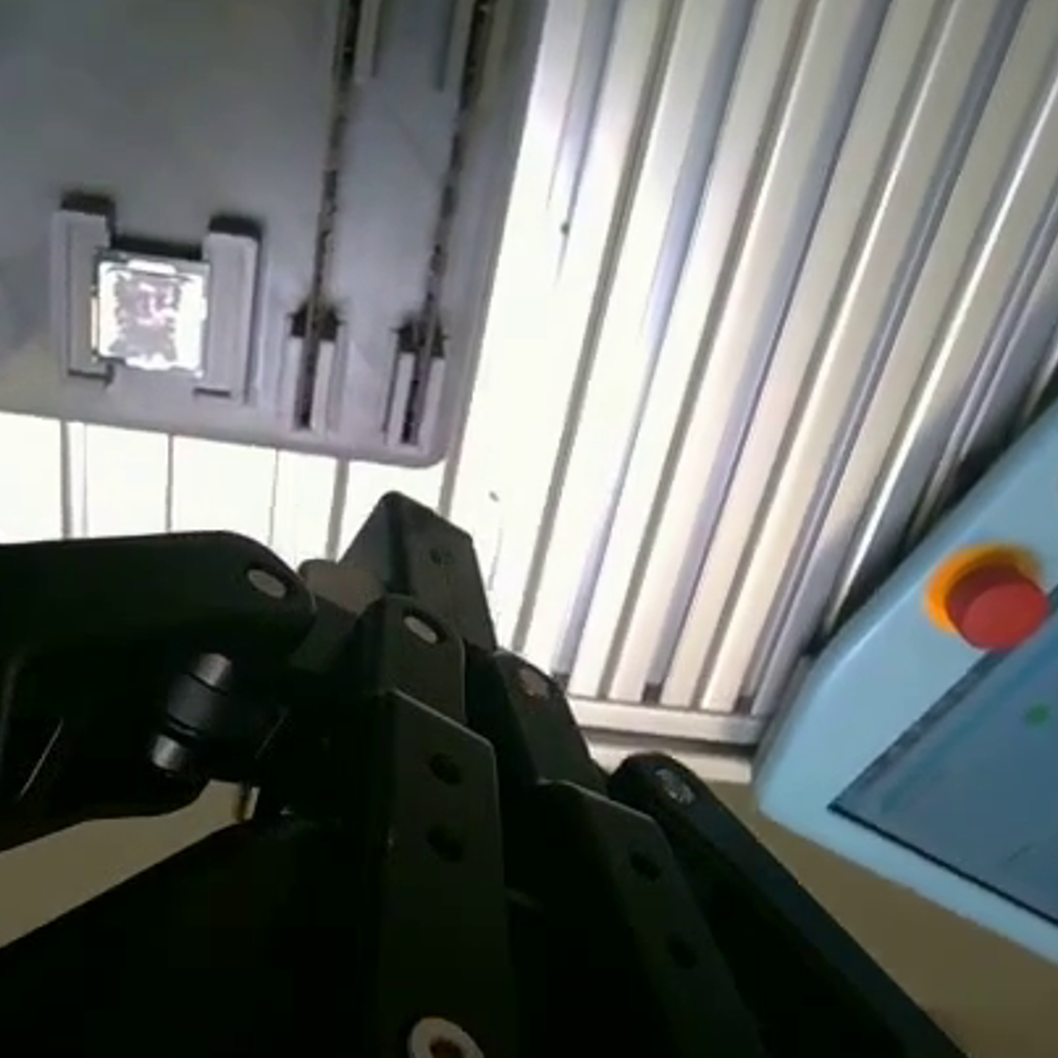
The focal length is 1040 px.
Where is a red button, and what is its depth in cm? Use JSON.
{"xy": [998, 605], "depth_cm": 35.1}
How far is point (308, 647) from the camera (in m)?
0.109
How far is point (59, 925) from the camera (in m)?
0.071
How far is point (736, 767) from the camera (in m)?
0.449
